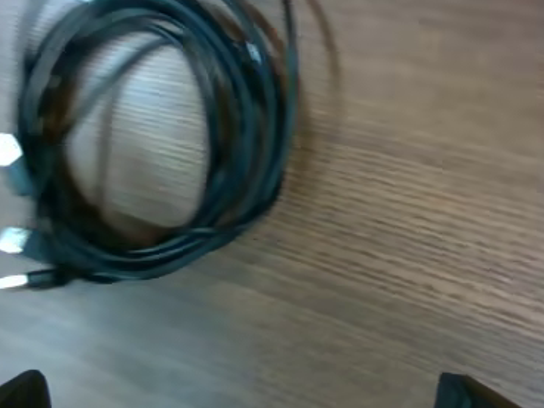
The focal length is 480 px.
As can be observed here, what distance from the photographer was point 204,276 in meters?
0.210

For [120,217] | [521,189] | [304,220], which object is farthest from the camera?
[120,217]

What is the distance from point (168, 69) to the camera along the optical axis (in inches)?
8.21

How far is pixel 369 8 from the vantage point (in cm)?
18.5

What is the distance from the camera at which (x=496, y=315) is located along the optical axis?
0.590 ft

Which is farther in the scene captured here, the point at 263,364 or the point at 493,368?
the point at 263,364

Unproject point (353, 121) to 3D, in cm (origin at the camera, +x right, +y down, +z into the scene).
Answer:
(3.1, -3.2, 18.9)

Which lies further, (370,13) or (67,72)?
(67,72)

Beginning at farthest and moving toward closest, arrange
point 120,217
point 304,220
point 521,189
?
point 120,217
point 304,220
point 521,189

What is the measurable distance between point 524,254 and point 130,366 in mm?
176

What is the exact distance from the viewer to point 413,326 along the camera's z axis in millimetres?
188

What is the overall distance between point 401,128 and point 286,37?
0.058m

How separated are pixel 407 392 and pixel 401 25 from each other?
5.59 inches

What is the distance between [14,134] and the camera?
0.750 ft

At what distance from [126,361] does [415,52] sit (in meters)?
0.185

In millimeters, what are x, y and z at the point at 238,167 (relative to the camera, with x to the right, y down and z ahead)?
(-14, -15, 195)

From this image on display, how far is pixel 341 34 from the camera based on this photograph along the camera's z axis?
7.43 inches

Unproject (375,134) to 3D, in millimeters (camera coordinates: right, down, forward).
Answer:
(40, -27, 188)

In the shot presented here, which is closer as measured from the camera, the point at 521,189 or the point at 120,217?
the point at 521,189

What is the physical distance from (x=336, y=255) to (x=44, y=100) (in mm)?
154

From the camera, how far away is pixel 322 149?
0.193 metres

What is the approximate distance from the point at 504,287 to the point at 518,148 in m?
0.051

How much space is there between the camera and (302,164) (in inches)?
7.70
